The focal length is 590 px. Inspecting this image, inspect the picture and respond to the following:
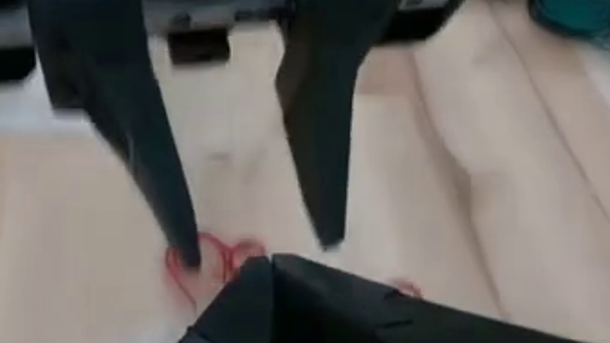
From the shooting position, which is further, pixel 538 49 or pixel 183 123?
pixel 538 49

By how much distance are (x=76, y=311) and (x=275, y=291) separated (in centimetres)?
22.2

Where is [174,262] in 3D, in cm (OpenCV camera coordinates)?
(-7.1, 4.9, 30.7)

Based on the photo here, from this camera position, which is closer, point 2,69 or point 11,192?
point 2,69

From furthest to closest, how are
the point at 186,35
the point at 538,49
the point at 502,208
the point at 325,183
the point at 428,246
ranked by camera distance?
the point at 538,49
the point at 502,208
the point at 428,246
the point at 186,35
the point at 325,183

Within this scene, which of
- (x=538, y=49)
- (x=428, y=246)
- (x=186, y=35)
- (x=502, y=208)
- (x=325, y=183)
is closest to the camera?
(x=325, y=183)

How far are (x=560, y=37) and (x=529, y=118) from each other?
0.336ft

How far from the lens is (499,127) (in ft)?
1.34

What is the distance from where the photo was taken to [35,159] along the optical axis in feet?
1.10

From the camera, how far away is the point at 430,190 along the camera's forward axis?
14.45 inches

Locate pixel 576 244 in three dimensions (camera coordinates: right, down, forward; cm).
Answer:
(15.2, 4.2, 35.8)

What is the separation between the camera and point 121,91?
151mm

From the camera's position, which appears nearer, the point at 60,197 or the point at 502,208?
the point at 60,197

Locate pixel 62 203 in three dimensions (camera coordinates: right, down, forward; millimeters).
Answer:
(-140, 18, 320)

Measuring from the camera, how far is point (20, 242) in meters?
0.30

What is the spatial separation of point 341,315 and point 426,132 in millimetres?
335

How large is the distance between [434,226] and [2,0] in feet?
0.87

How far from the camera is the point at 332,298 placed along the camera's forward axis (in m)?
0.08

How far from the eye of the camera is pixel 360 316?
0.07 metres

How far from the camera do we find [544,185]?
15.11 inches

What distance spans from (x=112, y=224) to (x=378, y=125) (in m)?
0.18

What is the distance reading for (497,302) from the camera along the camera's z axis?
1.069 feet

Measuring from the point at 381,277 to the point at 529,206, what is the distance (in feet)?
0.36
